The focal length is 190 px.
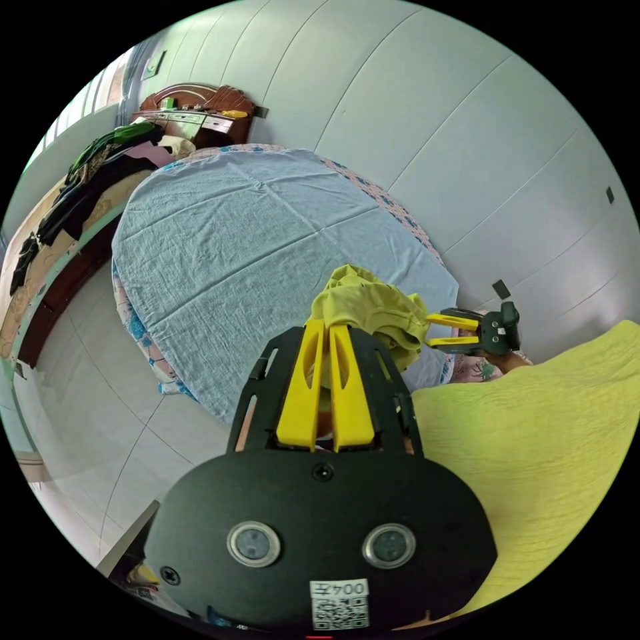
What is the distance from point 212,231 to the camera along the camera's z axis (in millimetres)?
431

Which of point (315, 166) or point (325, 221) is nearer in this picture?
point (325, 221)

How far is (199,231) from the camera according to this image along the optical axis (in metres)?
0.413

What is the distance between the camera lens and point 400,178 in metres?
1.003

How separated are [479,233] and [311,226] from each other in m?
1.294

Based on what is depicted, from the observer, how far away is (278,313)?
0.424 m

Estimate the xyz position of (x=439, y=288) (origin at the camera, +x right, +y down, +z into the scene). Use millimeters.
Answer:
(567, -184, 804)

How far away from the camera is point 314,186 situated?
73.6 centimetres

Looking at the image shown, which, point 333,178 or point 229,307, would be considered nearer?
point 229,307

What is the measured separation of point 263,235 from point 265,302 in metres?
0.226

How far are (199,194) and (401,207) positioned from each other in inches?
49.20

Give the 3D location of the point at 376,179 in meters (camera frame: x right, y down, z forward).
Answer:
(0.383, -1.056, 1.085)

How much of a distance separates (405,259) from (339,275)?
43.6 centimetres

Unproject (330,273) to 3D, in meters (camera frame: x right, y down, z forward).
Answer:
(0.021, -0.157, 0.543)

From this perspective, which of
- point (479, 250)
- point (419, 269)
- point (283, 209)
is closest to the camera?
point (283, 209)

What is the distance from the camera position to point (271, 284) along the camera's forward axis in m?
0.447

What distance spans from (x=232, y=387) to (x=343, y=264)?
471 millimetres

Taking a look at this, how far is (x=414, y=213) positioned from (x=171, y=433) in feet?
7.371

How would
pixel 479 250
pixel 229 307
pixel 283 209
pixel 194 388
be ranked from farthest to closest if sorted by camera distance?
1. pixel 479 250
2. pixel 283 209
3. pixel 229 307
4. pixel 194 388

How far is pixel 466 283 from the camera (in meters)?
1.327

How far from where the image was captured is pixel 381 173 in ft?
3.398

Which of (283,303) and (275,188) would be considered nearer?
(283,303)

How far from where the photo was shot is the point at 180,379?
28.8 cm
